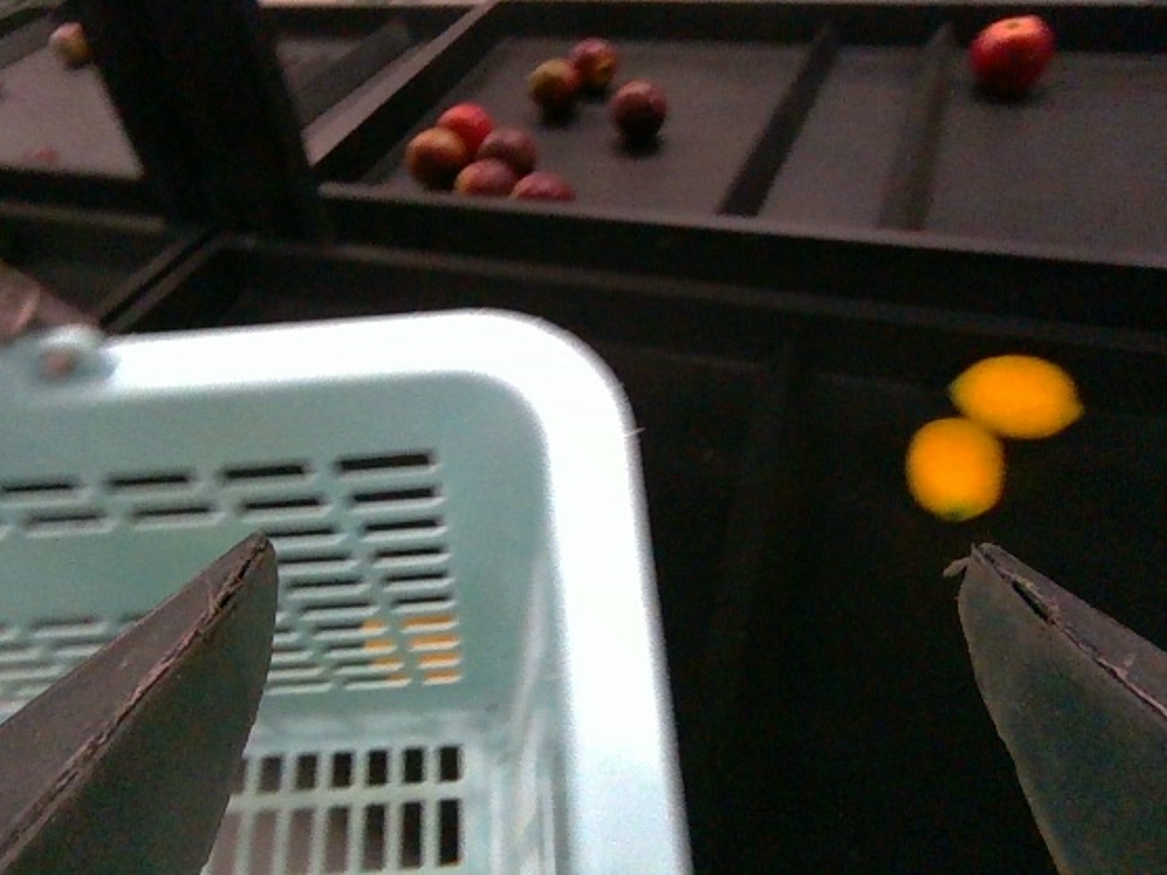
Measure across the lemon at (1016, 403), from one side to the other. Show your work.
True span ≈ 6.9 cm
Edge pixels: (1016, 356), (1016, 437)
Span in the image = 437 - 356 = 81 px
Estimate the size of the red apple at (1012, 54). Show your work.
True span ≈ 9.7 cm
Edge pixels: (986, 28), (1036, 78)
Span in the image = √((1036 - 986)² + (78 - 28)²) = 71 px
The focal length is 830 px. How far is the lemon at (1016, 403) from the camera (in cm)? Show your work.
Distance = focal length × true span / span in the image = 830 × 6.9 / 81 = 70.7 cm
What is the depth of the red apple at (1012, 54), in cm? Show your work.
Distance = focal length × true span / span in the image = 830 × 9.7 / 71 = 113.4 cm
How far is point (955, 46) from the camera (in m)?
1.257
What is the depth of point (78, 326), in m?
0.189
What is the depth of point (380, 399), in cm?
19.7
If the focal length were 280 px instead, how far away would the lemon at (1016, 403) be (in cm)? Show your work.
Distance = focal length × true span / span in the image = 280 × 6.9 / 81 = 23.9 cm
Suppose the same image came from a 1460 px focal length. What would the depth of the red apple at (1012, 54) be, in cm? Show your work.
Distance = focal length × true span / span in the image = 1460 × 9.7 / 71 = 199.5 cm
